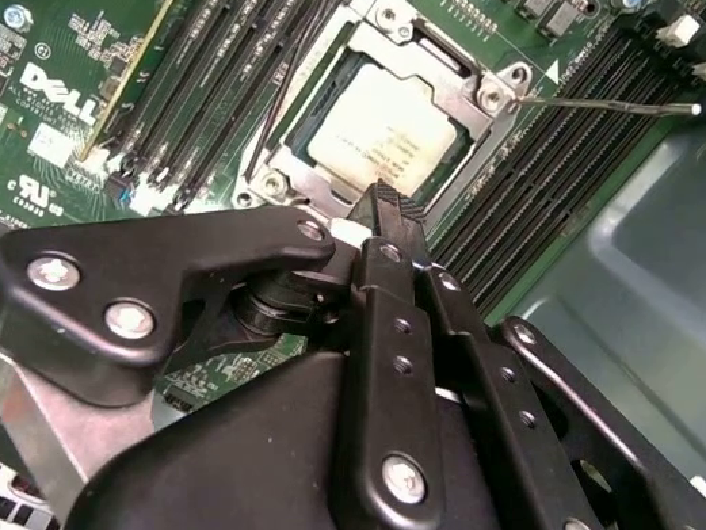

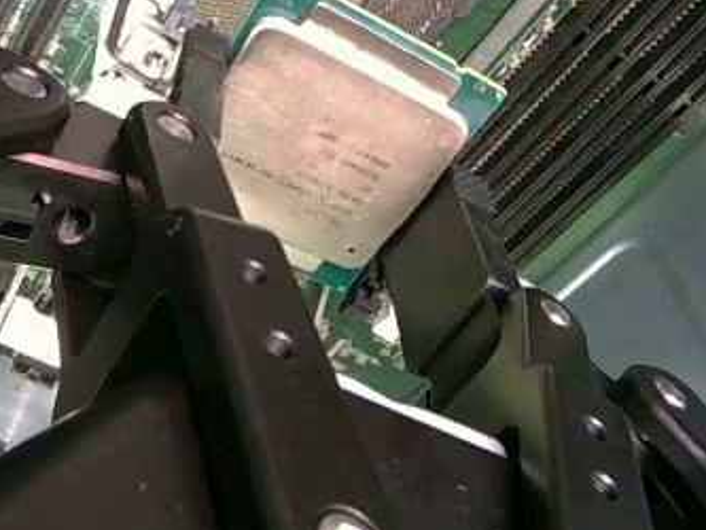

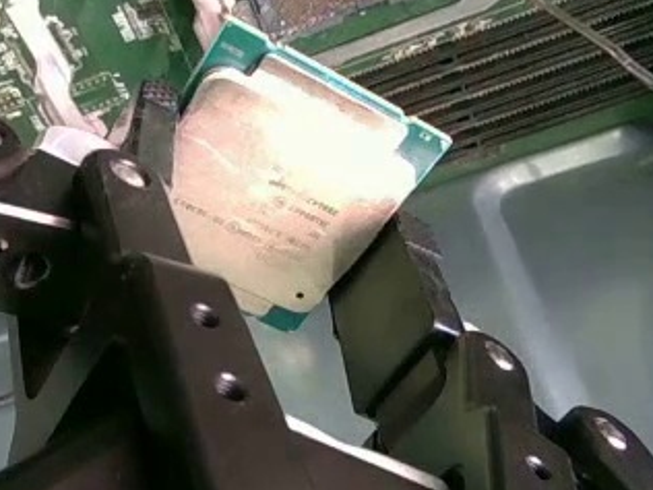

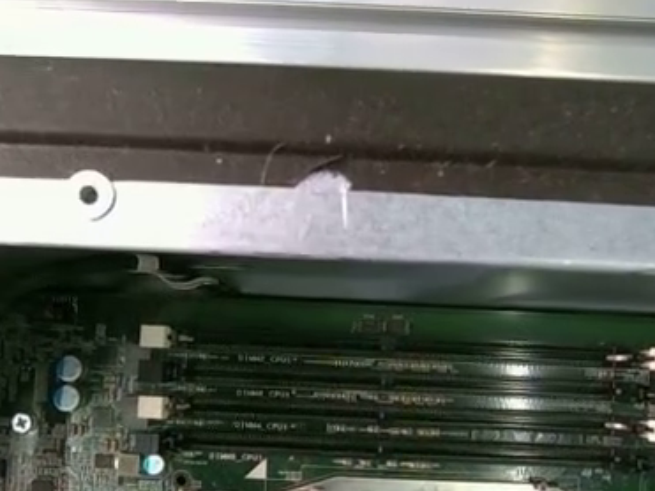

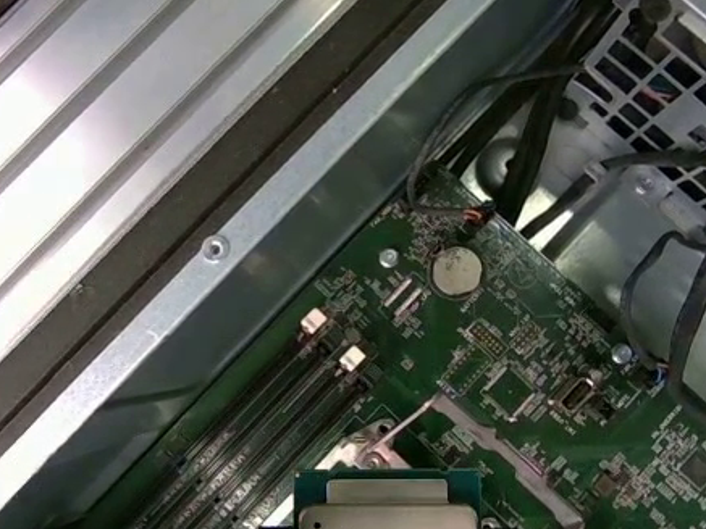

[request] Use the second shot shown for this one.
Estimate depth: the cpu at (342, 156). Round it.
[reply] 14 cm
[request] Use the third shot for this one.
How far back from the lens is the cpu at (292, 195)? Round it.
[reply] 15 cm
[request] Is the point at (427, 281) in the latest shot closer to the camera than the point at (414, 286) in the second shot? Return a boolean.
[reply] false
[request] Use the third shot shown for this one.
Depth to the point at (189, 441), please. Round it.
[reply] 7 cm
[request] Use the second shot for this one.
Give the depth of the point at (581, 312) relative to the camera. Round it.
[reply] 21 cm
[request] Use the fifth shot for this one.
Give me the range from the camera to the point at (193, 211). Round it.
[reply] 12 cm
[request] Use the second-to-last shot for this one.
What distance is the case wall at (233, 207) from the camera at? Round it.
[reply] 7 cm
